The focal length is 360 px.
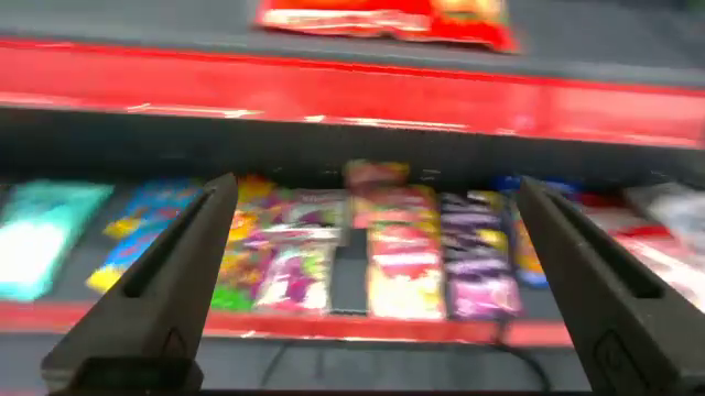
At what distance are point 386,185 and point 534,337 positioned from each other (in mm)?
356

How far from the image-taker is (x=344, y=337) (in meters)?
0.568

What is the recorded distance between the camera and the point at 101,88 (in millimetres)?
239

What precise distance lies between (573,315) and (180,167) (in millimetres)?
720

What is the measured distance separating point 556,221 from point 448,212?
0.588 metres

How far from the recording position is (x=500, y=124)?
252 mm

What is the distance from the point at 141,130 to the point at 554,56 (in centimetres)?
63.9

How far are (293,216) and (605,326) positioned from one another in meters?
0.581

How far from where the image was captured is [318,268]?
22.35 inches

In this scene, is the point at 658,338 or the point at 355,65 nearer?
the point at 658,338

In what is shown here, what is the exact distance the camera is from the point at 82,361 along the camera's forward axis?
0.211ft

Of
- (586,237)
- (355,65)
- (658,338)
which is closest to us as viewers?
(658,338)

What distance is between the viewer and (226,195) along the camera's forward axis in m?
0.115

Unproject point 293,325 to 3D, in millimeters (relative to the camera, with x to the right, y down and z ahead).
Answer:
(-86, 178, 550)

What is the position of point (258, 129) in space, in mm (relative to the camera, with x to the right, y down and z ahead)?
(-161, -135, 637)

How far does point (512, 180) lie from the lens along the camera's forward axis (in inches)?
27.84

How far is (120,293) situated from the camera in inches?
3.09

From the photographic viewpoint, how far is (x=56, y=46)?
0.752 feet

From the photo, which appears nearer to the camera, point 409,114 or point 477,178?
point 409,114

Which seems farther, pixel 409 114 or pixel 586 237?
pixel 409 114

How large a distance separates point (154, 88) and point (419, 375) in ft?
2.787

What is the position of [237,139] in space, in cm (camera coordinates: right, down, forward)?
(-20.3, -12.1, 65.3)

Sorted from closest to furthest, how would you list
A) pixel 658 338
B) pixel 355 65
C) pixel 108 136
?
pixel 658 338, pixel 355 65, pixel 108 136
